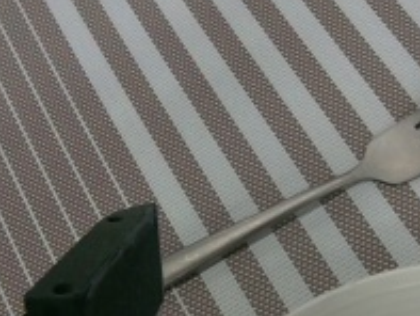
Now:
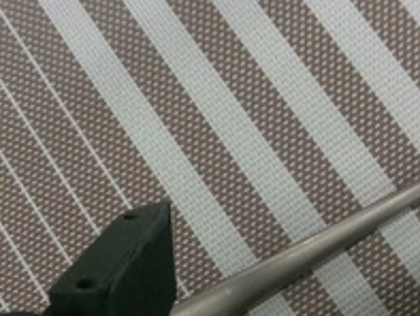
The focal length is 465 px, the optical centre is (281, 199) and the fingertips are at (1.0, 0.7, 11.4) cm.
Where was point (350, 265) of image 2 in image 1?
[275, 242]
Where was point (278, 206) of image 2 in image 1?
[227, 199]
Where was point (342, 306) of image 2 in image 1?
[268, 272]
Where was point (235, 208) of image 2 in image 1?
[197, 199]
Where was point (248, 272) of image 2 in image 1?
[200, 243]
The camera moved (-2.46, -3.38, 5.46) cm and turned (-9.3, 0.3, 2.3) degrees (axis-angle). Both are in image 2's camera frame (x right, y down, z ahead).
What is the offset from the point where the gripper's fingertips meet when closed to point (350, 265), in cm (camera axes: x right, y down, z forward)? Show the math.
Same point in image 1: (275, 242)
Lens distortion: small
With the camera's turn undone = (275, 242) rotated by (9.3, -0.3, -2.3) degrees = (273, 167)
Shift in y = 167 - 265 = -98 px
Pixels from centre = 167 - 199 = -32 px
Depth = (focal length * move down - pixels from centre * move ahead) / shift = (465 * (-3.38) - (-32) * 5.46) / (-98) = (-1571.7 - (-174.72)) / (-98) = -1396.98 / (-98) = 14.3 cm
Right of the camera = (x - centre x) * depth / focal length = (350 - 281) * 14.3 / 465 = 2.1 cm
Down from the camera = (y - centre y) * depth / focal length = (265 - 199) * 14.3 / 465 = 2.0 cm
Offset = (right, down, depth) - fingertips = (2.1, 2.0, 14.3) - (1.0, 0.7, 11.4) = (1.1, 1.3, 2.9) cm
Is that point where the fingertips would close? no
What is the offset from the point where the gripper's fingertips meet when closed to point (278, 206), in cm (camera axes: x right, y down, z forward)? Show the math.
Same point in image 1: (227, 199)
Lens distortion: small
With the camera's turn undone = (227, 199) rotated by (9.3, -0.3, -2.3) degrees = (222, 125)
Shift in y = 125 - 206 = -81 px
Pixels from centre = 125 - 199 = -74 px
Depth = (focal length * move down - pixels from centre * move ahead) / shift = (465 * (-3.38) - (-74) * 5.46) / (-81) = (-1571.7 - (-404.04)) / (-81) = -1167.66 / (-81) = 14.4 cm
Right of the camera = (x - centre x) * depth / focal length = (278 - 281) * 14.4 / 465 = -0.1 cm
Down from the camera = (y - centre y) * depth / focal length = (206 - 199) * 14.4 / 465 = 0.2 cm
Offset = (right, down, depth) - fingertips = (-0.1, 0.2, 14.4) - (1.0, 0.7, 11.4) = (-1.1, -0.5, 3.0) cm
Is that point where the fingertips would close? no
